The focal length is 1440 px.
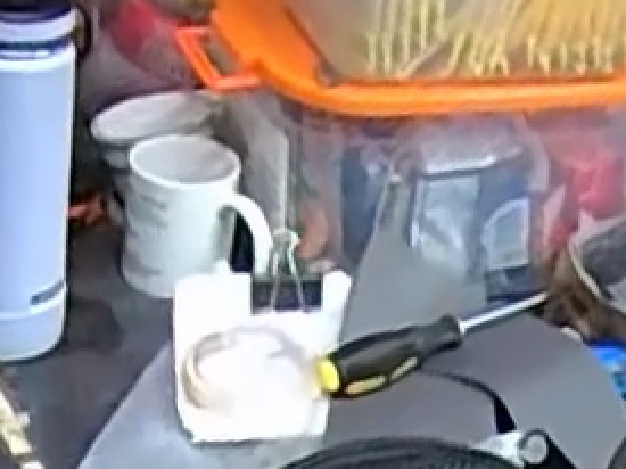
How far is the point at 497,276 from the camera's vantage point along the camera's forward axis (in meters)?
1.10

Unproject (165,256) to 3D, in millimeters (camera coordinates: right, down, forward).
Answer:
(-112, 16, 1107)

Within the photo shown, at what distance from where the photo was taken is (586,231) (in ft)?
3.46

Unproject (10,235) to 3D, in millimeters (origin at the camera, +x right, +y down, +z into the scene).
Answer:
(-223, 1, 1080)

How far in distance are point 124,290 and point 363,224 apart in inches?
7.15

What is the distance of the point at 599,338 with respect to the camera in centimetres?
101.7

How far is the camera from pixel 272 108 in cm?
101.9

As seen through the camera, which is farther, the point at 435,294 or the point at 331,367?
the point at 435,294

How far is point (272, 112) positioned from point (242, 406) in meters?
0.21

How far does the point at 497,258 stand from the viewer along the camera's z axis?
1087mm

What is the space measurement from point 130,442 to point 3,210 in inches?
8.61

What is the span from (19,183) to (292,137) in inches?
7.70

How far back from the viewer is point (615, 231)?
1.01m

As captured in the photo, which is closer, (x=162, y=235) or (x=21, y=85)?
(x=21, y=85)

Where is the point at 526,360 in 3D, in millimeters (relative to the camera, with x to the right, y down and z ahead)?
(147, 87, 984)

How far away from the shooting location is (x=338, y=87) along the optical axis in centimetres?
96.5

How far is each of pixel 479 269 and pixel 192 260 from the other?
0.22m

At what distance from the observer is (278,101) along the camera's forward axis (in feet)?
3.34

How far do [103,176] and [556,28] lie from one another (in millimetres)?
406

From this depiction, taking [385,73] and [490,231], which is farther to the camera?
[490,231]

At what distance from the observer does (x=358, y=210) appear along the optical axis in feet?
3.40
